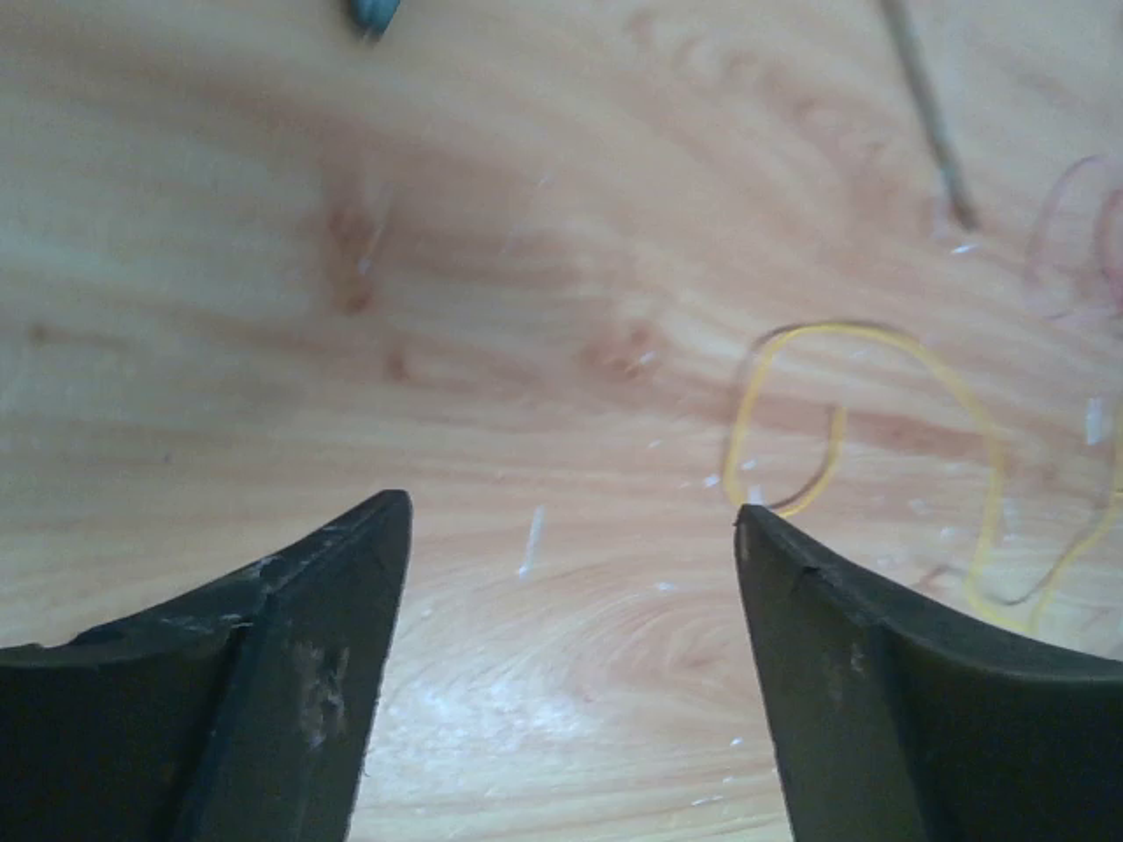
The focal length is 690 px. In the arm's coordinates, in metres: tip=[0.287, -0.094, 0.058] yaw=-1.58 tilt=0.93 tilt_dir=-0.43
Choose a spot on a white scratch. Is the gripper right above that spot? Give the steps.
White scratch: at (539, 509)
Going straight down, the gripper lands at: (481, 481)
Offset right in the picture ≈ 0.019 m
Offset up in the picture ≈ -0.010 m
Picture right, in the arm's axes = (cos(yaw), sin(yaw)) = (cos(-1.58), sin(-1.58)) = (-0.009, -1.000)
Picture up, in the arm's axes = (-sin(yaw), cos(yaw)) = (1.000, -0.009)
Move = offset right * picture right + offset up * picture up = 0.019 * (-0.009, -1.000) + (-0.010) * (1.000, -0.009) = (-0.010, -0.019) m
New position = tip + move = (0.287, -0.094) + (-0.010, -0.019) = (0.277, -0.113) m
Length of the move = sqrt((-0.010)^2 + (-0.019)^2) = 0.021 m
Lined up (within 0.02 m)? 0.021 >= 0.02, so no
